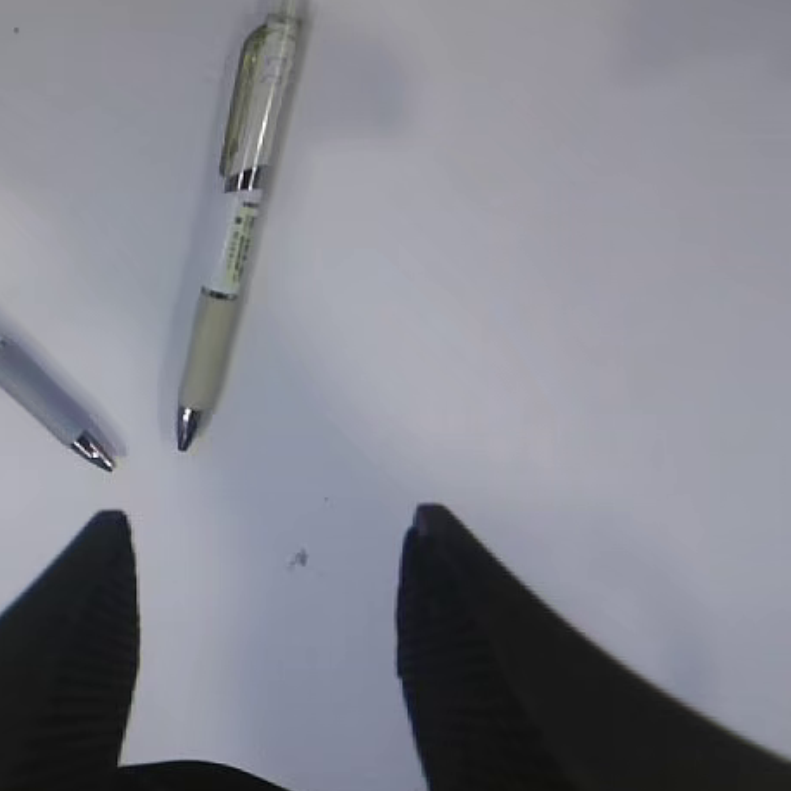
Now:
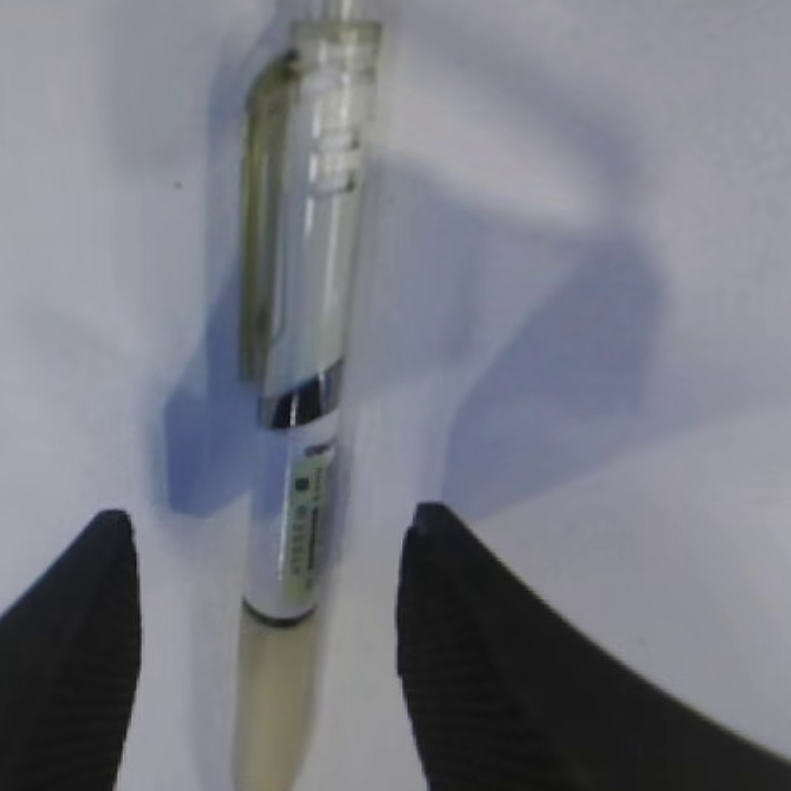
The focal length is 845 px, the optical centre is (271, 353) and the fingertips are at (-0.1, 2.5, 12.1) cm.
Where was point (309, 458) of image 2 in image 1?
[243, 207]
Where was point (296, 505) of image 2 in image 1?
[233, 230]
